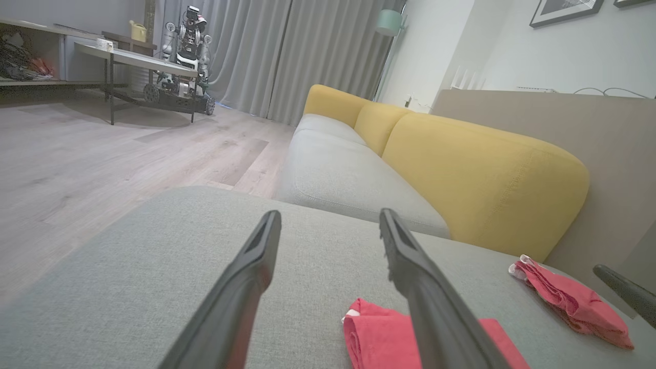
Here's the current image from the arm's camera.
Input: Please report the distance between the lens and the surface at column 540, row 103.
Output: 98.7 cm.
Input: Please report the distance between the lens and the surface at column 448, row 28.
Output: 198.4 cm.
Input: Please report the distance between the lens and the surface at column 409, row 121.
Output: 152.6 cm.
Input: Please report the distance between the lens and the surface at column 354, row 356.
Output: 23.9 cm.
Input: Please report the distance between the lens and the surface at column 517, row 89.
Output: 146.0 cm.
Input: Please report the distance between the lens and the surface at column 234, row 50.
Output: 352.7 cm.
